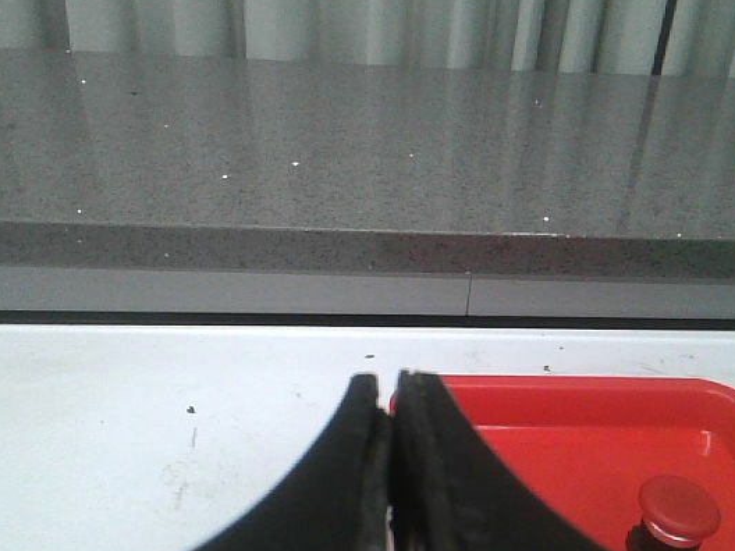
Okay, the surface at (351, 248) versus the surface at (10, 48): which one's closer to the camera?
surface at (351, 248)

nearer the camera? the surface at (212, 134) or the surface at (124, 394)
surface at (124, 394)

Could you estimate how far the surface at (351, 457) is from the camera (centimeters)? Number only.
9

How far into the scene is the surface at (723, 88), counting from the camera (centimeters)? Number only.
107

